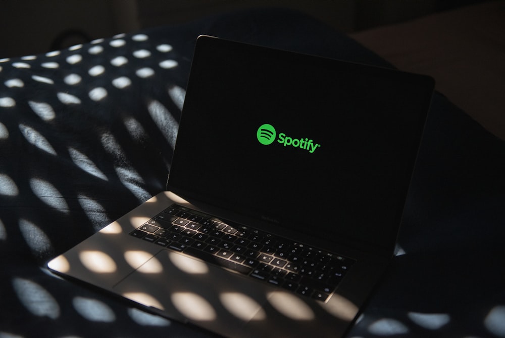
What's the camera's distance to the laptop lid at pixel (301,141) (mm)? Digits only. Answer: 1049
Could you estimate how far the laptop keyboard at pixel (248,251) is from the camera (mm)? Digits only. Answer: 994
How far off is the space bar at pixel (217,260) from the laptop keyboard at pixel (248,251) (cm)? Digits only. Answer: 4.3
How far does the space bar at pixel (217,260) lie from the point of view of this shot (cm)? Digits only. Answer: 97.8
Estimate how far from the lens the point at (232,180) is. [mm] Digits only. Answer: 1090
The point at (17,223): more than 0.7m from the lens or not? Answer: yep
